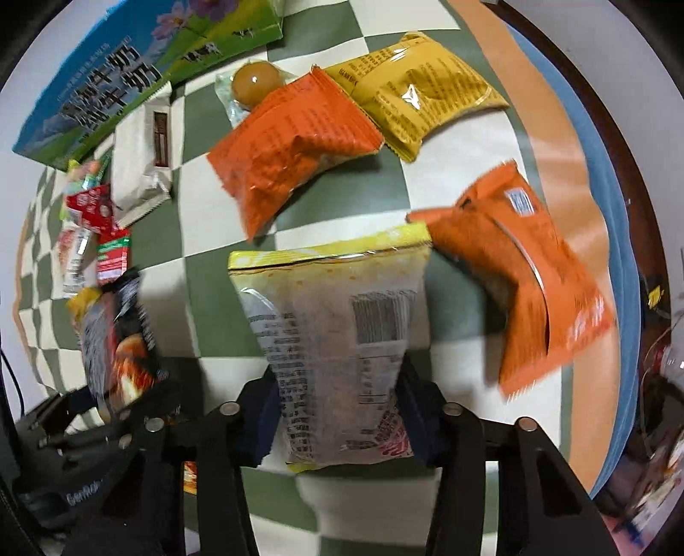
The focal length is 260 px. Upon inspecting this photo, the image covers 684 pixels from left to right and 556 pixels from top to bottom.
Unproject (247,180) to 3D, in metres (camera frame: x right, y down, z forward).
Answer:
(-0.045, -0.053, 0.116)

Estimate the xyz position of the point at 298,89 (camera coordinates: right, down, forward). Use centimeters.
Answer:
(-2.3, -10.8, 11.1)

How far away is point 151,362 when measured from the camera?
117mm

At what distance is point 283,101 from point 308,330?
11.8 centimetres

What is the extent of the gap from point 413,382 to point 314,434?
0.054 meters

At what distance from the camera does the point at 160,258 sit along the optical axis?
146mm

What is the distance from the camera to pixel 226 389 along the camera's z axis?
13.7cm

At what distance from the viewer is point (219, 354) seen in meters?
0.137

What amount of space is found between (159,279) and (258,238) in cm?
8.0

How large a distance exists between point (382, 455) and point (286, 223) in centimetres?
12.8

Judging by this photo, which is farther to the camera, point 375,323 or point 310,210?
point 310,210

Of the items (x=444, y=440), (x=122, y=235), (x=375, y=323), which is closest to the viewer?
(x=444, y=440)

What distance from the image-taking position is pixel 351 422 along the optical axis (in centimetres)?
10.5

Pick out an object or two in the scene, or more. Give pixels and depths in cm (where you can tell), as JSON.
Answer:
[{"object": "barcode", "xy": [382, 318], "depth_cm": 8.8}, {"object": "wrapped egg", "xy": [257, 81], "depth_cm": 11.4}, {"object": "yellow packet", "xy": [419, 90]}, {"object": "blue-green milk carton box", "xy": [128, 73]}]

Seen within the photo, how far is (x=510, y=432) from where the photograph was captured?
0.061 metres

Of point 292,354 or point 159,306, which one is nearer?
point 292,354

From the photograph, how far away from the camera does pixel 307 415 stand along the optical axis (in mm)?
105

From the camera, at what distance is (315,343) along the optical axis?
0.091m
